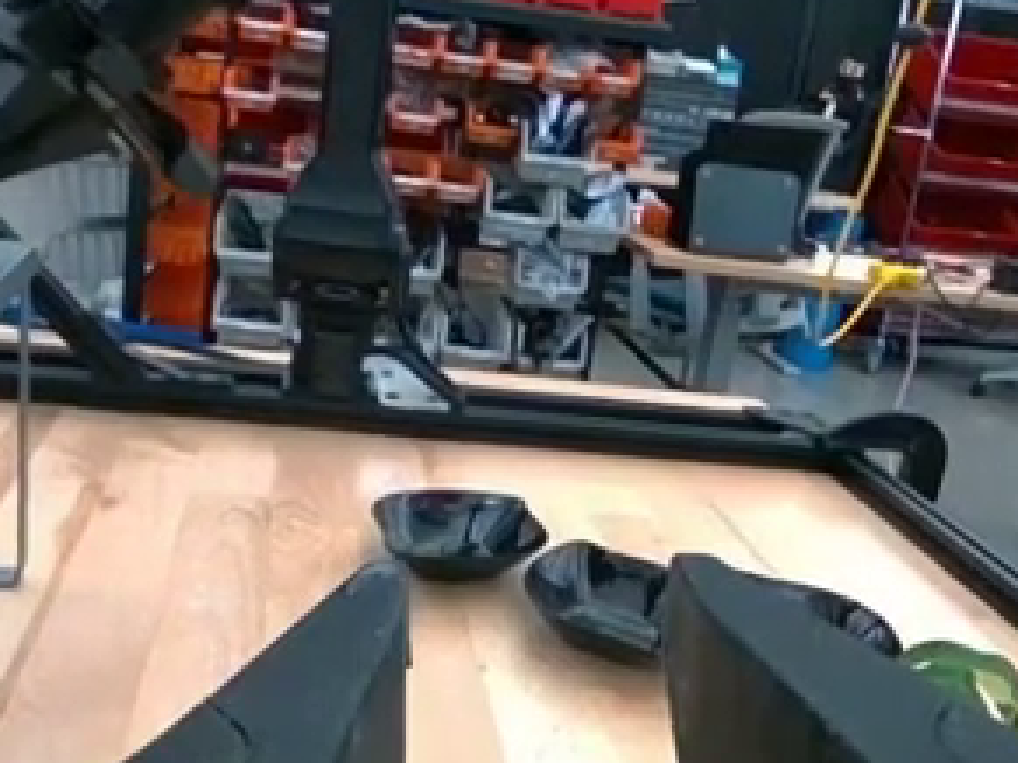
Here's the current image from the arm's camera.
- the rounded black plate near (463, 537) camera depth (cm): 57
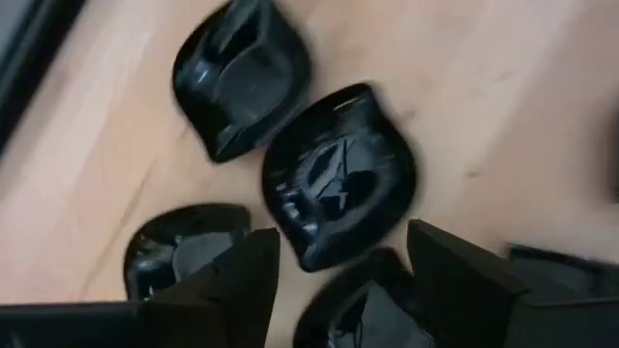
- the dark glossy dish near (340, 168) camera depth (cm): 17
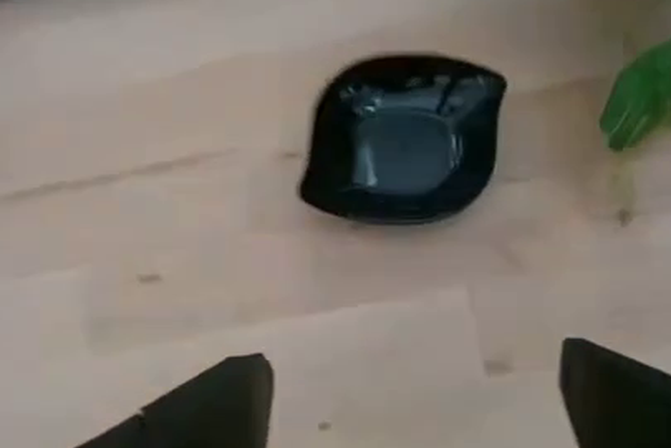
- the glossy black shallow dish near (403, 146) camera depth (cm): 26
